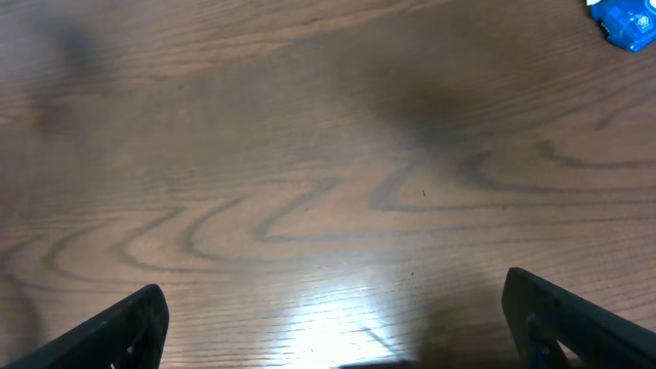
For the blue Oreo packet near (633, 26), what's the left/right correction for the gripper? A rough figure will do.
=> Right: 0.28 metres
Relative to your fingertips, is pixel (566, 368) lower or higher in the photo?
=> Lower
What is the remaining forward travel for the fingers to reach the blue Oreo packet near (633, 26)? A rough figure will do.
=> 0.27 metres
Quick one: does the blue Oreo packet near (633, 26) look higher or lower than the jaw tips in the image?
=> Higher
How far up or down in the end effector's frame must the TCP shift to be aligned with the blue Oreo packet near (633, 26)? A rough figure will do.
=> Up: 0.08 metres
